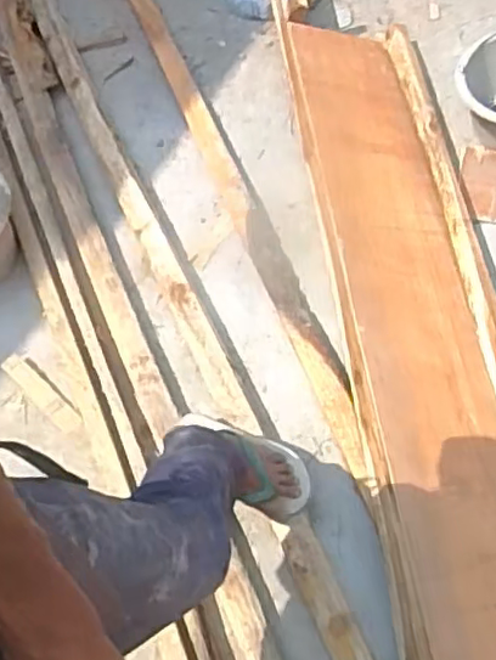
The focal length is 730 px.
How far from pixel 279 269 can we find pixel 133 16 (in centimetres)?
95.1

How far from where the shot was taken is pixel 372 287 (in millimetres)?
1381

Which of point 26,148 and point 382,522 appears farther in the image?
point 26,148

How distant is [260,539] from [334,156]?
2.636 ft

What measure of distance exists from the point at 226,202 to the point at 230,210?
31 mm

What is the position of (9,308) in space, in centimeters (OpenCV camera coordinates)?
(-52.2, -4.8, 163.4)

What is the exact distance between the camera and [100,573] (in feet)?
2.002

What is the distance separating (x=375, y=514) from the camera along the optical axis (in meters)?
1.247

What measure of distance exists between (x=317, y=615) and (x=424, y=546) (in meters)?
0.229

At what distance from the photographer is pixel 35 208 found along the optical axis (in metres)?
1.671

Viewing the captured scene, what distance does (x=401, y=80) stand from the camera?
1.723 m

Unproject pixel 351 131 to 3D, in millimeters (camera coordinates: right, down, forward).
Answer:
(233, -442, 1615)

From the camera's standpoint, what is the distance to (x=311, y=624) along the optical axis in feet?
4.109

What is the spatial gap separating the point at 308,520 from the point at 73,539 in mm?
780

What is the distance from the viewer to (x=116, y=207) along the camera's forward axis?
1725mm

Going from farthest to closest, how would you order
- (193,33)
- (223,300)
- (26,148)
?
(193,33), (26,148), (223,300)

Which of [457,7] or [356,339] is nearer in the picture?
[356,339]

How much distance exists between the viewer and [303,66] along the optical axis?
66.55 inches

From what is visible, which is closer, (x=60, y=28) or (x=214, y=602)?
(x=214, y=602)

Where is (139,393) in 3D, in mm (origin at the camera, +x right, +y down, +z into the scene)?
(-215, 126, 1464)

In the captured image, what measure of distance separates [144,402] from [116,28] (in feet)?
3.763

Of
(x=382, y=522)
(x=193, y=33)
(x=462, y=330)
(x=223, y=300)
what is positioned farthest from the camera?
(x=193, y=33)

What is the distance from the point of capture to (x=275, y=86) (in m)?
1.853
